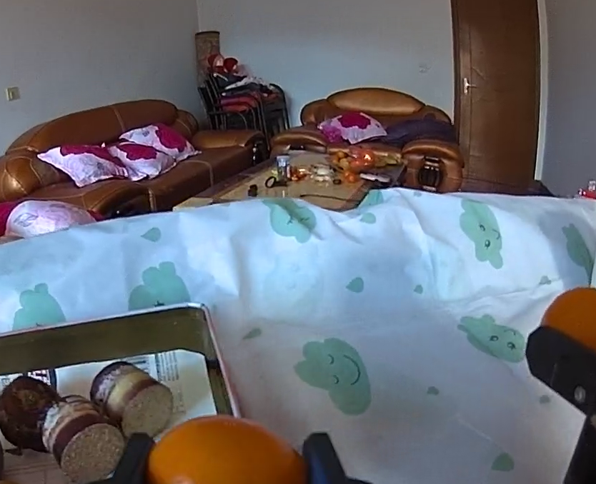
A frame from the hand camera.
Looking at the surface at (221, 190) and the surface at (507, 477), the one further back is the surface at (221, 190).
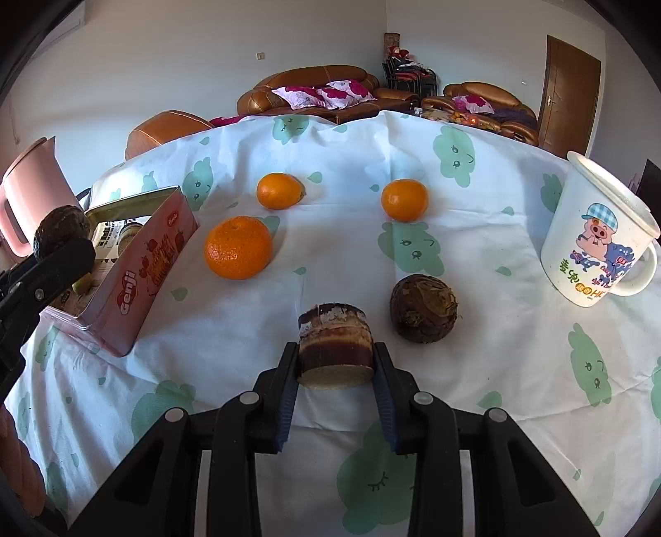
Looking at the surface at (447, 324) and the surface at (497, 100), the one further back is the surface at (497, 100).
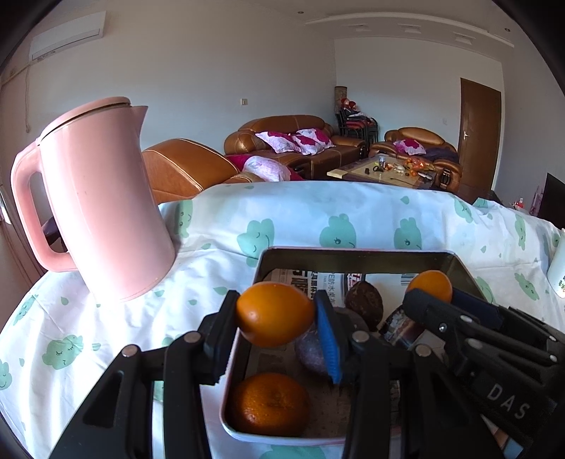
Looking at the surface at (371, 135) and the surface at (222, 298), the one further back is the surface at (371, 135).
